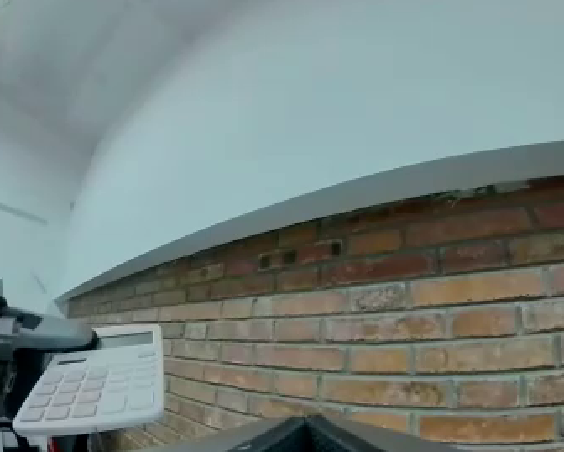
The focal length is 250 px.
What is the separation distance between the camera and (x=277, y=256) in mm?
641

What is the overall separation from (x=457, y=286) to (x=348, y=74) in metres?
0.508

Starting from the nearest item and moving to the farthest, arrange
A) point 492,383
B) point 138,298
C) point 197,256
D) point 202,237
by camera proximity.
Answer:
1. point 492,383
2. point 202,237
3. point 197,256
4. point 138,298

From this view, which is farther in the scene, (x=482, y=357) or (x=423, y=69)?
(x=423, y=69)

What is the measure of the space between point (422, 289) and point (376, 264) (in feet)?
0.341

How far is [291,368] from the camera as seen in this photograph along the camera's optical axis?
488mm

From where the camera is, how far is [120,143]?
1787 millimetres

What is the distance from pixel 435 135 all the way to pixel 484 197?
0.168 meters

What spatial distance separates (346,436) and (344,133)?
491 mm

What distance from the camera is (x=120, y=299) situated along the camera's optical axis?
45.90 inches

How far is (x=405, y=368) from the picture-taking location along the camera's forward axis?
1.180ft

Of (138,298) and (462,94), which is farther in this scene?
(138,298)

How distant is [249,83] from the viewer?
2.705 feet

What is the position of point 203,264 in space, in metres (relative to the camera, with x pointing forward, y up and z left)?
(0.815, -0.119, 0.256)

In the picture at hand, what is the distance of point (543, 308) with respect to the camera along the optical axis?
0.271 metres

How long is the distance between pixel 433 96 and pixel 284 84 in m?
0.410

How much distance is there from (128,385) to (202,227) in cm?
46.9

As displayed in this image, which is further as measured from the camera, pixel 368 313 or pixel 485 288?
pixel 368 313

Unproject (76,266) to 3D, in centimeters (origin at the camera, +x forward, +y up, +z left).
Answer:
(149.6, -19.6, 140.1)

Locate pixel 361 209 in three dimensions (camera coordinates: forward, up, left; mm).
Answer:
(555, 41, -175)

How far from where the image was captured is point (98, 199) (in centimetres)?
160.9

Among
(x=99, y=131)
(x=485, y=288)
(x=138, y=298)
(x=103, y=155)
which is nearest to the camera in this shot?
(x=485, y=288)

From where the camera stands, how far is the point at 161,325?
0.846 m
